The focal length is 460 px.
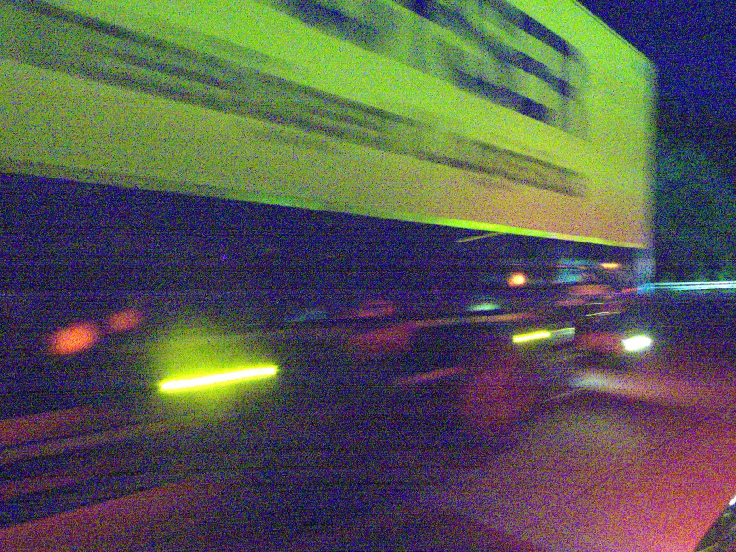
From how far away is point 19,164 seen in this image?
1.64 m

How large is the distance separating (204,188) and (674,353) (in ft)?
29.7

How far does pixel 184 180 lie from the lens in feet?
6.50

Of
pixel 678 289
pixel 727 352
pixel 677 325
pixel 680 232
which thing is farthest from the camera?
pixel 680 232

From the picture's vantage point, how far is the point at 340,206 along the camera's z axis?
2481 millimetres

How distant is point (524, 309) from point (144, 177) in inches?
148

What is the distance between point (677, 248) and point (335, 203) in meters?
48.5

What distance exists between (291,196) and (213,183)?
38 cm

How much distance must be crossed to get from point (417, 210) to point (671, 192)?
55.5 m

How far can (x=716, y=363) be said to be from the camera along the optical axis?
7.43 metres

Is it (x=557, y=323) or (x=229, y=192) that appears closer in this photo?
(x=229, y=192)

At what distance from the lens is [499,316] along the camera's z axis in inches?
178

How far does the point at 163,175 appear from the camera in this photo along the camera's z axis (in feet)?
6.34

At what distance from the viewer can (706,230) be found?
157 feet

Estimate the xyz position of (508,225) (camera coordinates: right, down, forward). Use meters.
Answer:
(1.07, -0.37, 3.43)

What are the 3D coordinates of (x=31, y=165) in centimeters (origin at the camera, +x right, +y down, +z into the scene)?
(-119, -37, 165)

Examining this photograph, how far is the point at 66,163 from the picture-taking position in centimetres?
171

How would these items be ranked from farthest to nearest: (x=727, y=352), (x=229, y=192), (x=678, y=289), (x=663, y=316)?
(x=678, y=289), (x=663, y=316), (x=727, y=352), (x=229, y=192)

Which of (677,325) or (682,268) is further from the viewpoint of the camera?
(682,268)

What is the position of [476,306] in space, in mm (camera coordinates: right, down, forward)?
(889, 239, 3714)

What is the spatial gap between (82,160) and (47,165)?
0.11 m

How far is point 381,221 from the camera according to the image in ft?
8.95

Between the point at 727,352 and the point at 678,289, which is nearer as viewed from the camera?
the point at 727,352
